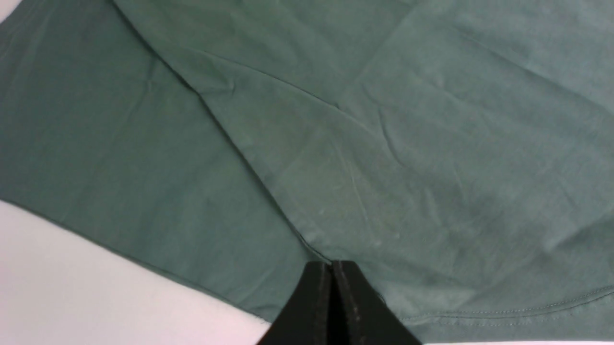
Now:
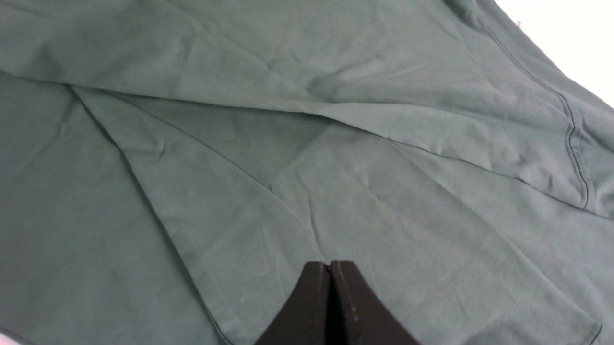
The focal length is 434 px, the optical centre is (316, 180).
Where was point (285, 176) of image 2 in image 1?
[351, 91]
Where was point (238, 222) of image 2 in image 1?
[310, 143]
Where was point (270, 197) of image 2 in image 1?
[338, 115]
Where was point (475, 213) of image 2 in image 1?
[578, 95]
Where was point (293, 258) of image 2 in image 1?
[368, 169]
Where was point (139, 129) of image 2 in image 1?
[210, 71]
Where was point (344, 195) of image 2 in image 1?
[416, 100]
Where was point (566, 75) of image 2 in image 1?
out of view
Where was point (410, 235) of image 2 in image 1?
[497, 131]
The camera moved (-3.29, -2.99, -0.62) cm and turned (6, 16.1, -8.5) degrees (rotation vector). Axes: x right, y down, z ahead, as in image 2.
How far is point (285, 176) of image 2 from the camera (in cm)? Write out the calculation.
Match in image 1: (351, 91)
Lens distortion: small
With the camera's turn undone = (351, 91) rotated by (-6, -16.1, 8.5) degrees = (238, 134)
Disparity in x = 238 − 285 = -47 px
Pixels from centre = 238 − 316 = -78 px
Depth = (focal length × move right − pixels from centre × move ahead) ÷ disparity = (434 × (-3.29) − (-78) × (-0.62)) ÷ (-47) = (-1427.86 − 48.36) ÷ (-47) = -1476.22 ÷ (-47) = 31.4 cm
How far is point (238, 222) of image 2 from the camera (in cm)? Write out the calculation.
Match in image 1: (310, 143)
Lens distortion: small
With the camera's turn undone = (310, 143) rotated by (-6, -16.1, 8.5) degrees = (187, 178)
Disparity in x = 187 − 238 = -51 px
Pixels from centre = 187 − 316 = -129 px
Depth = (focal length × move right − pixels from centre × move ahead) ÷ disparity = (434 × (-3.29) − (-129) × (-0.62)) ÷ (-51) = (-1427.86 − 79.98) ÷ (-51) = -1507.84 ÷ (-51) = 29.6 cm
